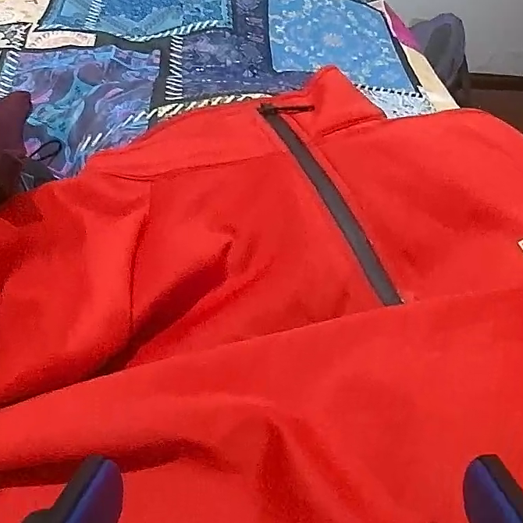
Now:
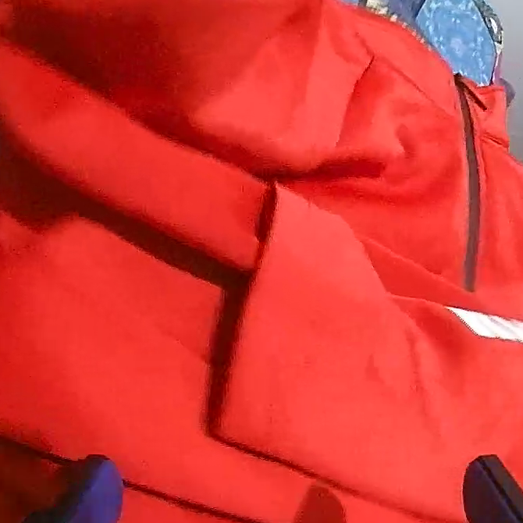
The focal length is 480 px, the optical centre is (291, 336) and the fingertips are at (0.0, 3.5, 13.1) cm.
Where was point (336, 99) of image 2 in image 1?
[118, 262]
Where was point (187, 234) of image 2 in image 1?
[59, 454]
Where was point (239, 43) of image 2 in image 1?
out of view
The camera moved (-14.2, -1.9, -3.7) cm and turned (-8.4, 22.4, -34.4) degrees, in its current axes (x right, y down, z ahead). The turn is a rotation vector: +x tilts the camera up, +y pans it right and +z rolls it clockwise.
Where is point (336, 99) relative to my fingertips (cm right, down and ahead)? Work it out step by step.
Match in image 1: (118, 262)
Lens distortion: large, but it has little effect on this depth
Without the rotation = (118, 262) rotated by (8.4, -22.4, 34.4) degrees = (-20, -13)
Disparity in x = -20 − 336 = -356 px
Pixels from centre = -20 − 291 = -311 px
Depth = (focal length × move right − pixels from centre × move ahead) / disparity = (480 × (-14.2) − (-311) × (-3.7)) / (-356) = (-6816 − 1150.7) / (-356) = -7966.7 / (-356) = 22.4 cm
Right of the camera ≈ 2.3 cm
Down from the camera ≈ -12.2 cm
From the fingertips = (right, down, depth) − fingertips = (2.3, -12.2, 22.4) − (0.0, 3.5, 13.1) = (2.3, -15.7, 9.3) cm
Between the fingers? no
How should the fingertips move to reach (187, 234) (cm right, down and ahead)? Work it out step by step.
Match in image 1: (59, 454)
Lens distortion: too large to triangulate
Estimated depth ≈ 17.0 cm
Right of the camera = (x − centre x) × depth / focal length = (187 − 291) × 17.0 / 480 = -3.7 cm
Down from the camera = (y − centre y) × depth / focal length = (234 − 336) × 17.0 / 480 = -3.6 cm
From the fingertips = (right, down, depth) − fingertips = (-3.7, -3.6, 17.0) − (0.0, 3.5, 13.1) = (-3.7, -7.1, 3.9) cm
Between the fingers? no
